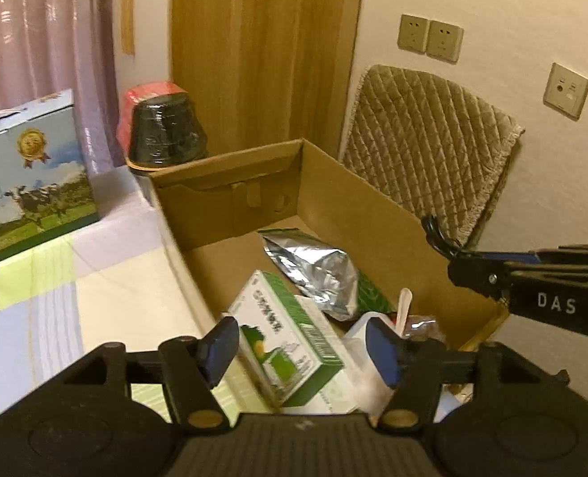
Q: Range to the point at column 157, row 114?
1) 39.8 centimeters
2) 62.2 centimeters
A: 1
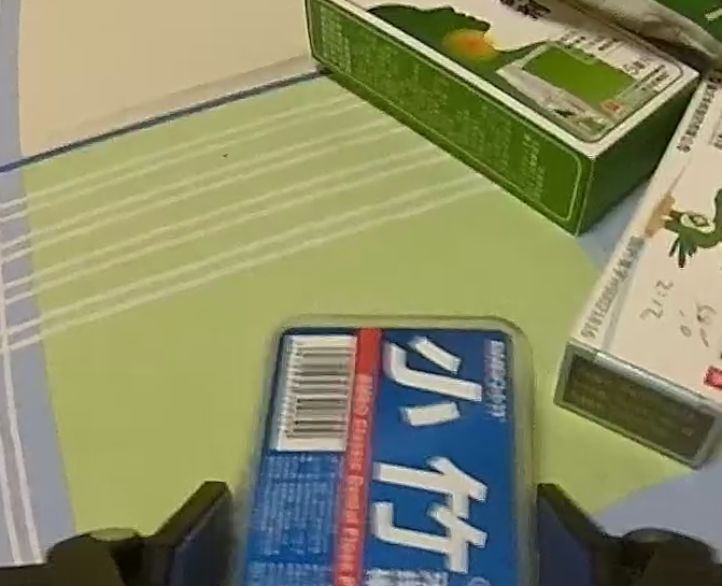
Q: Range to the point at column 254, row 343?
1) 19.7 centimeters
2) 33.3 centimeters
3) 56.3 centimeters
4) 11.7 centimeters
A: 1
